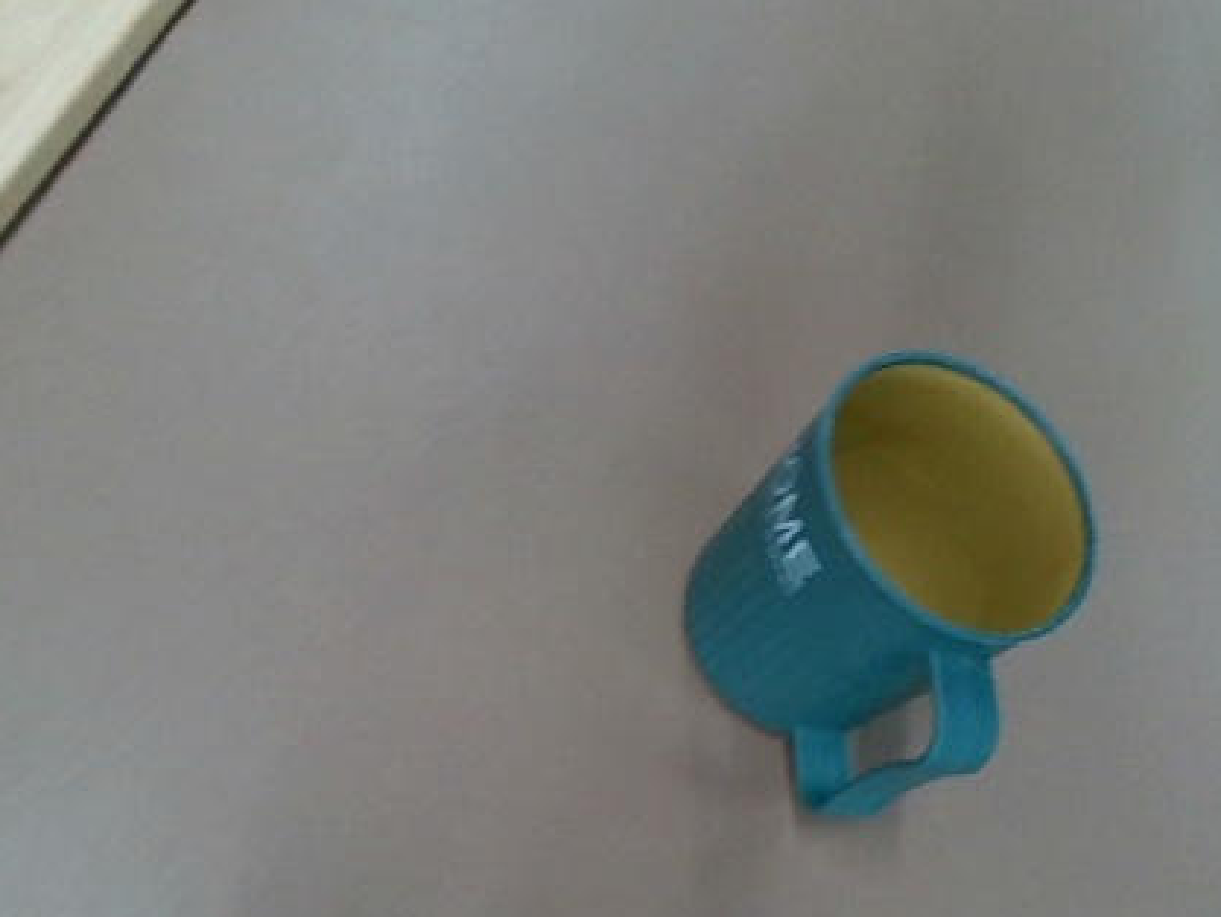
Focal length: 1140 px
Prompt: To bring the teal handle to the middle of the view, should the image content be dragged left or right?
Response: left

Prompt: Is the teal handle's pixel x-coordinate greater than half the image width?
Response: yes

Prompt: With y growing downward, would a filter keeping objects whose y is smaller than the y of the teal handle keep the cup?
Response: yes

